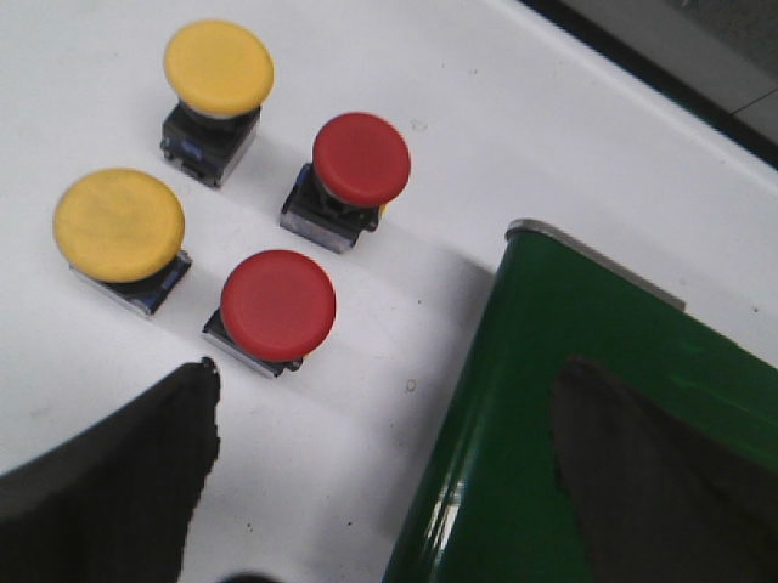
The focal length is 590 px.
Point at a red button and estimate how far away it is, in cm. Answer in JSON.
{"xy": [276, 294], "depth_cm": 19.9}
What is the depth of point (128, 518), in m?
0.081
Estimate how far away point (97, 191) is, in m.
0.189
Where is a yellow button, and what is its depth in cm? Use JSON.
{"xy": [117, 219], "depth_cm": 18.9}
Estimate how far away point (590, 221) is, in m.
0.342
